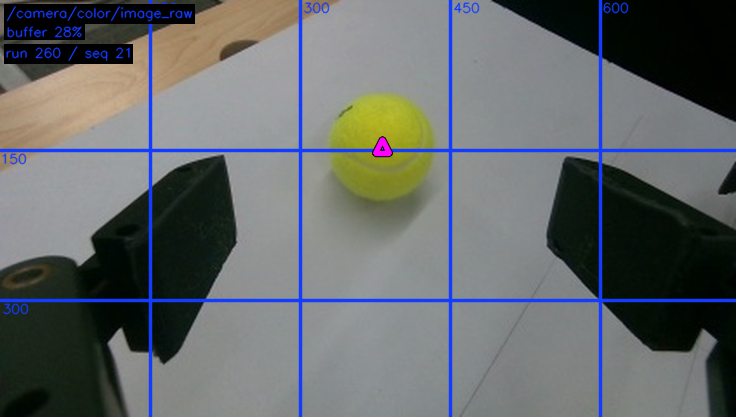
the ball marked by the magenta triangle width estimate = 6 centimetres.
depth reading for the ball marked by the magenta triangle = 21 centimetres.
